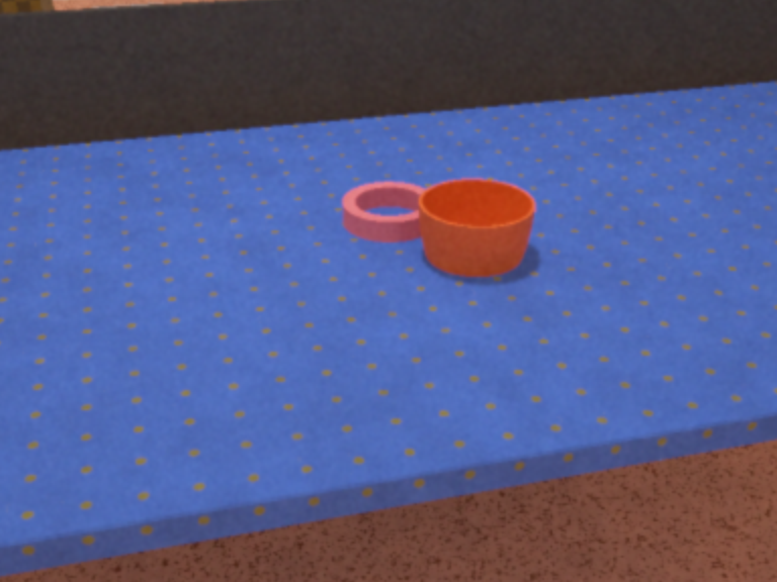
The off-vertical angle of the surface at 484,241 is 4°.
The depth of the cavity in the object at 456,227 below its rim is 6 cm.
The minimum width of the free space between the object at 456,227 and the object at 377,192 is 1 cm.
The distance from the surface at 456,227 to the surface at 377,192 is 19 cm.
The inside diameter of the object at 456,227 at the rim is 11 cm.
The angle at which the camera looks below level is 30°.
